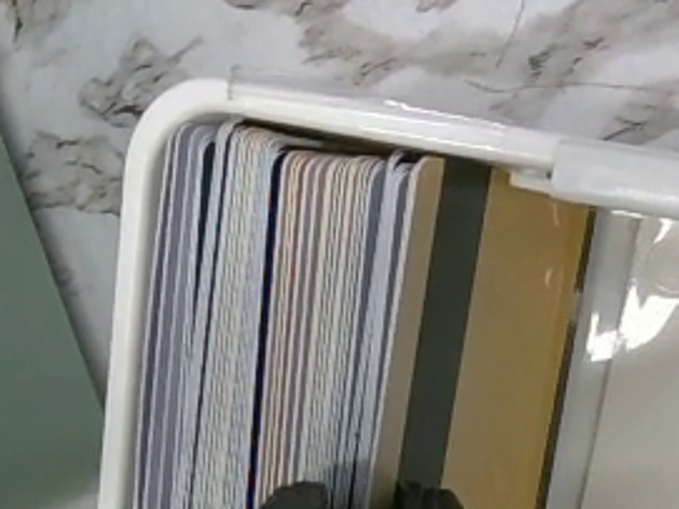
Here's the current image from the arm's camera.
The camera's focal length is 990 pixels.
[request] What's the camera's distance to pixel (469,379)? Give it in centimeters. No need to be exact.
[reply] 15 centimeters
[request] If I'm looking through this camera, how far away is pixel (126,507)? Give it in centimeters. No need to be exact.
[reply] 17 centimeters
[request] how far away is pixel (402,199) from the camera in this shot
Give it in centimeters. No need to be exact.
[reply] 14 centimeters
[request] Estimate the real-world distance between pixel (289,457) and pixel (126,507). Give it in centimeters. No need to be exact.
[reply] 4 centimeters
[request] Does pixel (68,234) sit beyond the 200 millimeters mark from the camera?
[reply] yes
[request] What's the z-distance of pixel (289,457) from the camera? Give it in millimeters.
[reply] 148 millimeters
